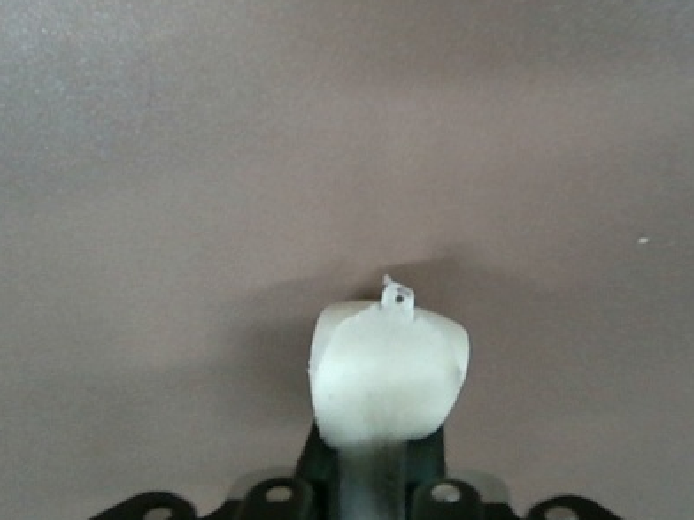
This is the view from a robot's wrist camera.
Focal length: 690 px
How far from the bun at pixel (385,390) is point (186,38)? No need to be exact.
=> 9 centimeters
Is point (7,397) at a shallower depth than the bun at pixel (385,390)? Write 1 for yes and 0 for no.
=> 0
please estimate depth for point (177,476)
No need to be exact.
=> 19 centimeters
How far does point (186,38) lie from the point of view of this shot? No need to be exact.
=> 15 centimeters
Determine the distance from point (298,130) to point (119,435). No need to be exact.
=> 10 centimeters
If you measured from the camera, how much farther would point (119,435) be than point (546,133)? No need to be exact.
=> 3 centimeters
